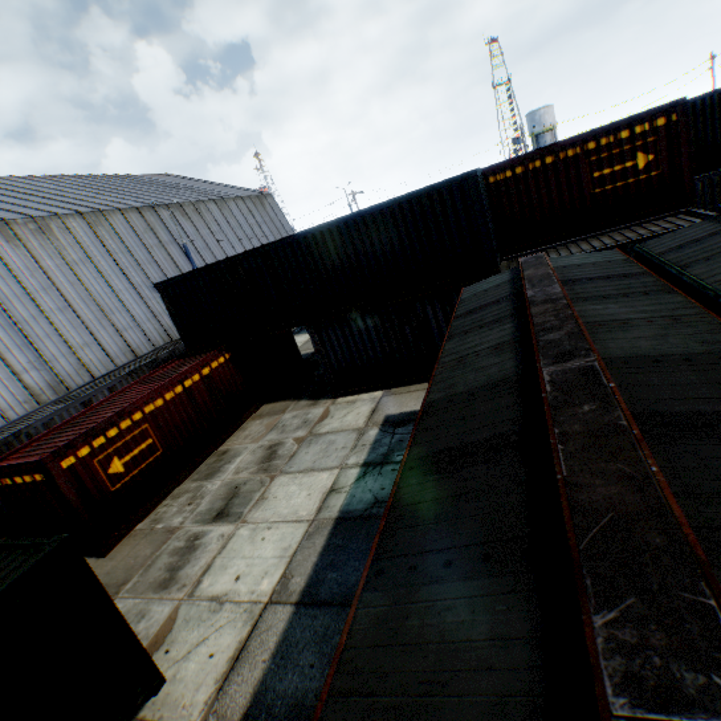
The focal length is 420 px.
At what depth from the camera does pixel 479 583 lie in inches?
95.1

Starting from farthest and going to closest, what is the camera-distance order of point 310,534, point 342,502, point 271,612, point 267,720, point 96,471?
point 96,471, point 342,502, point 310,534, point 271,612, point 267,720

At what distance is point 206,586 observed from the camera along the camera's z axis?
8.74 m

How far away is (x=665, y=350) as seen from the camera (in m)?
4.10

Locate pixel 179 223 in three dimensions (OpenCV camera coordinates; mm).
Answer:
(-13611, -10347, 32237)

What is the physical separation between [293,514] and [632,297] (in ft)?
26.7

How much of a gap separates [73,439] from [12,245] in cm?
1685

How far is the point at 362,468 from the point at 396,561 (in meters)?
8.08

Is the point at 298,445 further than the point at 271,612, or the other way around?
the point at 298,445

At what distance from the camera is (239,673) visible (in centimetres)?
664

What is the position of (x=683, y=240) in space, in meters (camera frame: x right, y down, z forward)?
(5.76, -2.13, 7.39)

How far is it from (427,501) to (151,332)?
88.4 ft

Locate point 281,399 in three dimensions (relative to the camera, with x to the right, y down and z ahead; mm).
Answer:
(-3266, 1641, 17821)

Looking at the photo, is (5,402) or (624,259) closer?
(624,259)

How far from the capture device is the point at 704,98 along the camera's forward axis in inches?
670

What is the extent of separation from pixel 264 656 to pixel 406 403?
26.5 feet

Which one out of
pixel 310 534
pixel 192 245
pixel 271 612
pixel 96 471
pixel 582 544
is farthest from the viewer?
pixel 192 245

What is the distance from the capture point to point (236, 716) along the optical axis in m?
6.04

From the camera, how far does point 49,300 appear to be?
72.8 ft

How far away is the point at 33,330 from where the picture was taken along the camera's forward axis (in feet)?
68.9

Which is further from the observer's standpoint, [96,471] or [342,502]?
[96,471]

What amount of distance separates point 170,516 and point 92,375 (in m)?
14.1

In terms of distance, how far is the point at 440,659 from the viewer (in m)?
2.13
